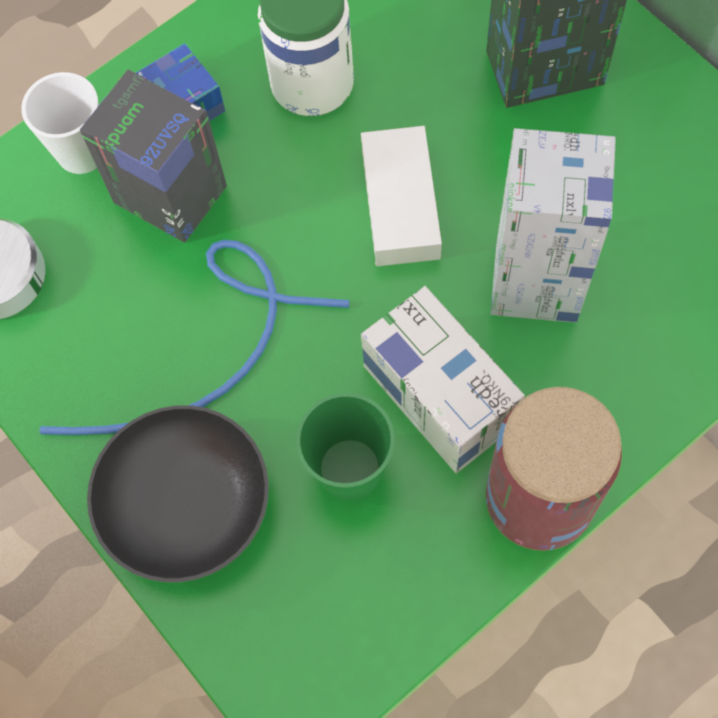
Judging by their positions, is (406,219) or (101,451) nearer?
(101,451)

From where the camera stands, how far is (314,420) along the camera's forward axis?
934 mm

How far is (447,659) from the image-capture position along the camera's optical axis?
93.6 cm

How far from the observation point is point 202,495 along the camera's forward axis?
38.52 inches

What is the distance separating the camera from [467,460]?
97.2 centimetres

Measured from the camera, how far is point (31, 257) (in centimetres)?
102.9

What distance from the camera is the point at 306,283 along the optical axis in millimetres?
1048

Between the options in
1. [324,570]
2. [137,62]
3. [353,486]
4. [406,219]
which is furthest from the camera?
[137,62]

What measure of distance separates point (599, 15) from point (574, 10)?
0.029 meters

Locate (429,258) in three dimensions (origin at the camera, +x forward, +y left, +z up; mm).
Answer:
(1049, -61, 87)

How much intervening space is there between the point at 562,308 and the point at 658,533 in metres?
0.730

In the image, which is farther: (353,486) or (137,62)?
(137,62)

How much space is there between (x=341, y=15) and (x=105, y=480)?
42.9cm

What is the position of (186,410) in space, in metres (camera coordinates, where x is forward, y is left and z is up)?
(0.972, 0.139, -0.041)

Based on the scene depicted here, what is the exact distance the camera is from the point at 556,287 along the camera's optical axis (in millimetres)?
966

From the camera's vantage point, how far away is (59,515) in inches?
65.91

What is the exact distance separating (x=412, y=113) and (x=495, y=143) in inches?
3.20
